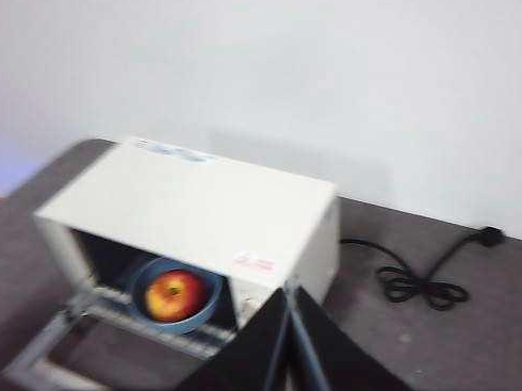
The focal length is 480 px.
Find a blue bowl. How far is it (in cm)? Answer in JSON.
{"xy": [157, 266], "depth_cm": 64.4}
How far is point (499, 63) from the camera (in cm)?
66.4
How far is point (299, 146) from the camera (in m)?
0.910
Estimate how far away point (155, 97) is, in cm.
96.2
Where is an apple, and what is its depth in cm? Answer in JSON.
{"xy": [175, 295], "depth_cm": 61.3}
